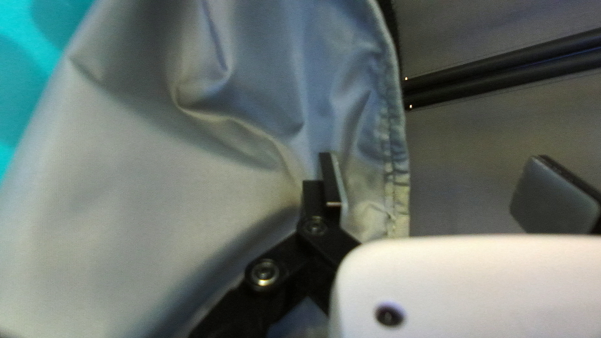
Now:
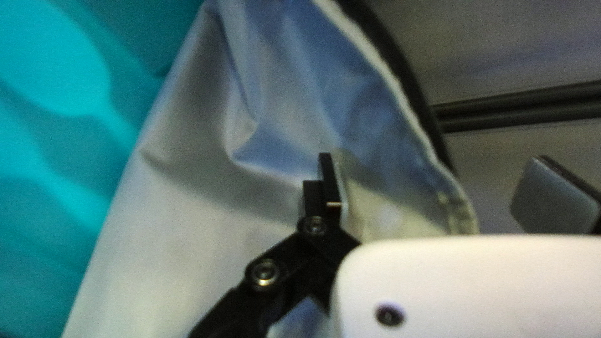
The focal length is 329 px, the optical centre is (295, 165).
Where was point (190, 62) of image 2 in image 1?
out of view
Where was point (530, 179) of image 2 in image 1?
on the gripper
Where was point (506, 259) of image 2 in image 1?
on the gripper
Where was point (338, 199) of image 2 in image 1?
on the gripper
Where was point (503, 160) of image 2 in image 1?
[534, 118]
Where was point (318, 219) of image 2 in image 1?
on the gripper
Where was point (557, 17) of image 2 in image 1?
out of view
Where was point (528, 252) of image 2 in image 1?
on the gripper
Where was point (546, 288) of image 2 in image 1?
on the gripper
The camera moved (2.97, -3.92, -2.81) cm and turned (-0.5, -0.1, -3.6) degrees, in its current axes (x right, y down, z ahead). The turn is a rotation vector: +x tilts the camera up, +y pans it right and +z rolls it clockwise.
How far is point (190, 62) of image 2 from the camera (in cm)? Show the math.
Match in image 1: out of view, so can't triangulate
Depth by eye ≈ 16.1 cm
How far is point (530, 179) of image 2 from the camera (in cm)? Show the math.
Match in image 1: it moves with the camera, so can't triangulate
Depth by eye ≈ 14.1 cm
